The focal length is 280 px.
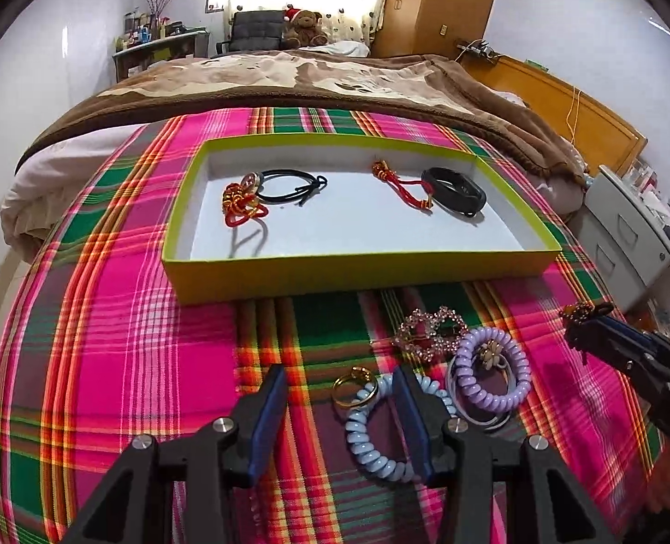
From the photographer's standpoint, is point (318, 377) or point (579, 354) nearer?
point (318, 377)

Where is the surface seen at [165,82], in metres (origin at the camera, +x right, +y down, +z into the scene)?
(-0.514, -0.598, 0.609)

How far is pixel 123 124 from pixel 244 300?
0.560 metres

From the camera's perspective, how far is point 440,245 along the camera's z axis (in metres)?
0.199

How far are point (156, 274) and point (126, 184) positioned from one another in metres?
0.141

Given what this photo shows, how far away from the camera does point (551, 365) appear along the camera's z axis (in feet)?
0.473

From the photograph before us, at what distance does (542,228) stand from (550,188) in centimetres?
64.5

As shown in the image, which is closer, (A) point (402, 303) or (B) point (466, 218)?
(A) point (402, 303)

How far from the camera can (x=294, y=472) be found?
9.5 centimetres

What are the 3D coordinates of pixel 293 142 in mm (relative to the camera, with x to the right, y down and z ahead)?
(-36, -115, 231)

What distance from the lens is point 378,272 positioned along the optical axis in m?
0.149

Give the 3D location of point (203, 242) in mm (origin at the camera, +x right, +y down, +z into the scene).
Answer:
(-85, -20, 170)

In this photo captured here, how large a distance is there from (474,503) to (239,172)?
26.0 cm

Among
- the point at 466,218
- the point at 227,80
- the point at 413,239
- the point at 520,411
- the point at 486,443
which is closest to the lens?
the point at 486,443

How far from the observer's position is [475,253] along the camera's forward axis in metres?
0.152

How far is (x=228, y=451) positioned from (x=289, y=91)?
578mm

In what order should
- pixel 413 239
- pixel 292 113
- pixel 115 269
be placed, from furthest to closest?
pixel 292 113 → pixel 413 239 → pixel 115 269

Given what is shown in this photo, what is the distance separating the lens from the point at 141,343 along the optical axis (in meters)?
0.120

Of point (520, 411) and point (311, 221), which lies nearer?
point (520, 411)

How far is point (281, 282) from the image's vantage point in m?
0.140

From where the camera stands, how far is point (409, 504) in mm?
88

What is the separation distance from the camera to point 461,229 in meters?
0.219

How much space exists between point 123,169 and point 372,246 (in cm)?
27.1
